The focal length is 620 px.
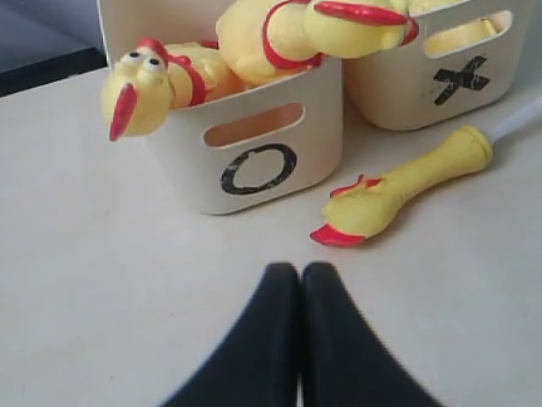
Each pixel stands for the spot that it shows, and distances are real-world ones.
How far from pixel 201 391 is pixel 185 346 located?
41.3cm

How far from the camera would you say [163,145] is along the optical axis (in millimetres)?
460

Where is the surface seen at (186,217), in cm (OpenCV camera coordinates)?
(-7.4, 1.2, 55.0)

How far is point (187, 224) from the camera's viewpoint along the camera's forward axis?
1.793ft

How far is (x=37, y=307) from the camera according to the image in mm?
521

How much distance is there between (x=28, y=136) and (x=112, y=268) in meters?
0.20

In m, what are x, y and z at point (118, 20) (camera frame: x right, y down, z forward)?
(-0.137, -0.164, 0.550)

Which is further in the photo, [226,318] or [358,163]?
[358,163]

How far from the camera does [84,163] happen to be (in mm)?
610

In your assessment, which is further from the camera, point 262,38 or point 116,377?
point 116,377

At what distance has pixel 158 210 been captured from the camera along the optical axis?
1.837ft

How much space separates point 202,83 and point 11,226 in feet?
0.78

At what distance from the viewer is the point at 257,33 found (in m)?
0.42

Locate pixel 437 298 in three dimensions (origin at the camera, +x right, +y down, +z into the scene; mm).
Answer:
(124, 70, 468)

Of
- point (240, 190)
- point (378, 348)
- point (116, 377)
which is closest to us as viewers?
point (378, 348)

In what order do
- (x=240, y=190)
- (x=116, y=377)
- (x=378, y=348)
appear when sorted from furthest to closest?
(x=240, y=190) > (x=116, y=377) > (x=378, y=348)

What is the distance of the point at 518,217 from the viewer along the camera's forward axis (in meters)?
0.50

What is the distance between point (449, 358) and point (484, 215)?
127 millimetres

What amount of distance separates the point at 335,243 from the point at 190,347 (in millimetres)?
134

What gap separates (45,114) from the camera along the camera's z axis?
0.66 m

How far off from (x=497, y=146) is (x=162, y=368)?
337 mm

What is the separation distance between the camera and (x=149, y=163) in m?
0.60

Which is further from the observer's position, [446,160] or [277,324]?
[446,160]
